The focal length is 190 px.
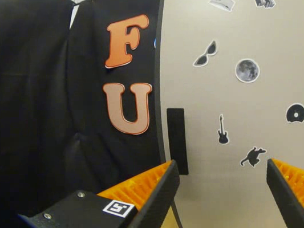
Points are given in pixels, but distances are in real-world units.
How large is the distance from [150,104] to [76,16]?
2.866 ft

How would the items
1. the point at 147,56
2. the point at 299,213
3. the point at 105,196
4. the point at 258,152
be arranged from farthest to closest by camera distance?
the point at 147,56 > the point at 258,152 > the point at 105,196 > the point at 299,213

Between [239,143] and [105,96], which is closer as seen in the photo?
[239,143]

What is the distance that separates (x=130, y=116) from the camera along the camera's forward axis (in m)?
1.04

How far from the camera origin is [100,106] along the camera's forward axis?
1109 mm

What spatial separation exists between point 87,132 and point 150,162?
438mm

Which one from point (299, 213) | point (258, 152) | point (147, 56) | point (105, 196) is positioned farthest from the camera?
point (147, 56)

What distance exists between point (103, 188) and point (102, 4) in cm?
133.8

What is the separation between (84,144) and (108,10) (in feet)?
3.11

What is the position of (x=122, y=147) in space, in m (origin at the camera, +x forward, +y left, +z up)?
(1.105, 0.188, -0.230)

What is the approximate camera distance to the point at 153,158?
1042 mm

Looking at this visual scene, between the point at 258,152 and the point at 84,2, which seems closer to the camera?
the point at 258,152

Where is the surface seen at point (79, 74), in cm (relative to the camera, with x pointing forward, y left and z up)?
(110.7, 47.7, 25.2)

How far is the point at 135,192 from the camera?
0.12 m

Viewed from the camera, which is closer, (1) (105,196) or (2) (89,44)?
(1) (105,196)

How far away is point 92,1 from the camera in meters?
1.03

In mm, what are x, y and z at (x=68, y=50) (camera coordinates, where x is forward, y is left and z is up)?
(1080, 588, 418)

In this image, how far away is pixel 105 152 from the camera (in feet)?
3.78

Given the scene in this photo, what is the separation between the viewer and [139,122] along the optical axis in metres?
1.02

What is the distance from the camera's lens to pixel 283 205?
0.09 meters

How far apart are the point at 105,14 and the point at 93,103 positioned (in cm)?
62.4

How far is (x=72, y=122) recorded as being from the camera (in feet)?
3.73

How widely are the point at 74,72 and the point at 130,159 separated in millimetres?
679
